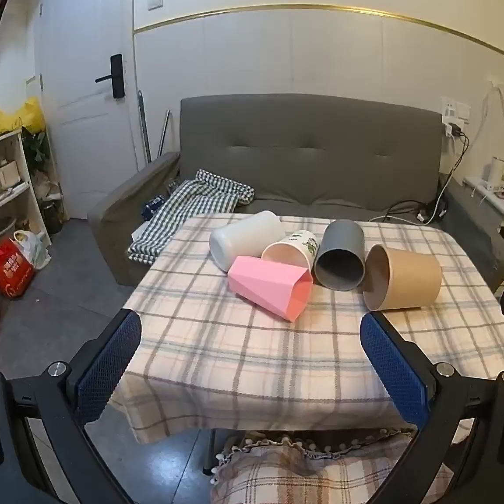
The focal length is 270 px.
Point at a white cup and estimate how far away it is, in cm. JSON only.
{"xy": [246, 237], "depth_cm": 38.2}
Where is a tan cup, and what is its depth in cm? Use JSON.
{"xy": [399, 279], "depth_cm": 27.7}
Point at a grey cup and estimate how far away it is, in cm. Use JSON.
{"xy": [338, 269], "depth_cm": 39.1}
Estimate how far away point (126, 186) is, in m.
0.94
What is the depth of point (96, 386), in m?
0.07
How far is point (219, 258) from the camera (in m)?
0.39
